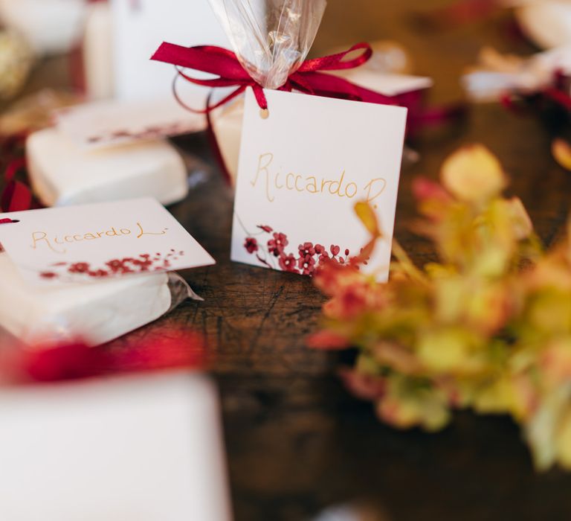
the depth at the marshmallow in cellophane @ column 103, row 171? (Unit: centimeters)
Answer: Approximately 37.2 centimeters.
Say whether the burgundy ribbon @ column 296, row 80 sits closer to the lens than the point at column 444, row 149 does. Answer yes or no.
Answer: yes
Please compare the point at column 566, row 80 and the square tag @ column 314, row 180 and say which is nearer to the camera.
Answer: It looks like the square tag @ column 314, row 180 is nearer.
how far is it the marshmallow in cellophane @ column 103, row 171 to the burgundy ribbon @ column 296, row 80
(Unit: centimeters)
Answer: I get 8.4 centimeters.
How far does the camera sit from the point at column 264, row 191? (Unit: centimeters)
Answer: 33.2 centimeters or so.
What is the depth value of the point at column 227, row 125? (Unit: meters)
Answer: It's about 0.363 meters away.
